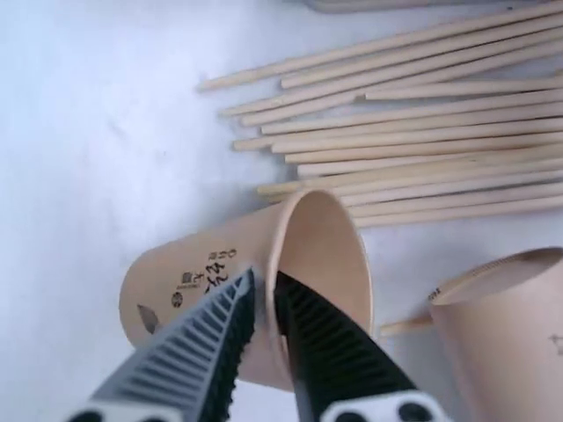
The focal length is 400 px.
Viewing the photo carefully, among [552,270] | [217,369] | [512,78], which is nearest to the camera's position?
[217,369]

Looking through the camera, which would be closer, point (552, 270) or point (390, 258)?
point (552, 270)

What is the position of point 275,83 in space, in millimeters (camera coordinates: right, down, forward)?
(2, -55, 178)

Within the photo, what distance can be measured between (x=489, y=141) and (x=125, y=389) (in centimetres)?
16.2

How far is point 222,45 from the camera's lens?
179 mm

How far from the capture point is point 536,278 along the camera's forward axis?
0.115 m

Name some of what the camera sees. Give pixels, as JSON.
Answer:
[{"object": "brown paper cup", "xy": [212, 282]}]

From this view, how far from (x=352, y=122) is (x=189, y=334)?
0.115 metres

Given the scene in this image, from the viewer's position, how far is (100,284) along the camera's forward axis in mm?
198

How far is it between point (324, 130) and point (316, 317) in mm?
94

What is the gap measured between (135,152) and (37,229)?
0.065m

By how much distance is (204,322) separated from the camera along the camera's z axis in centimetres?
10.6

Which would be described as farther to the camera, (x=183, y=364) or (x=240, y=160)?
(x=240, y=160)

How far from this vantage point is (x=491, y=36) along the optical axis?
0.536ft

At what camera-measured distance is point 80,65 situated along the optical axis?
0.615ft

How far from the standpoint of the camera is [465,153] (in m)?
0.171

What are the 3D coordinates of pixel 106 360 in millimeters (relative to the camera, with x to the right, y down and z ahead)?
(-83, 78, 203)

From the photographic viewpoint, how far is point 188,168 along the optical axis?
0.187 metres
